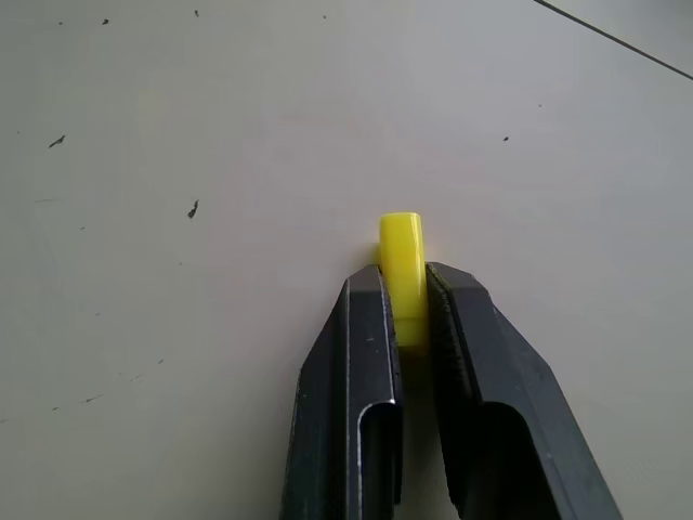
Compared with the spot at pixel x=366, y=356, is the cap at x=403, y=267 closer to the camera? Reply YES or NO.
NO
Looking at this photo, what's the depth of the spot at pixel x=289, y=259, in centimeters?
11.0
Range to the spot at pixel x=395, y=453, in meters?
0.064
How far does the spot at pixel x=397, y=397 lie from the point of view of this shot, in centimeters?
6.1
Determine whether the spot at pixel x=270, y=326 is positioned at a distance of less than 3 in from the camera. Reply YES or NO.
NO
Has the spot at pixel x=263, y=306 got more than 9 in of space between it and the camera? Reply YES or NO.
NO
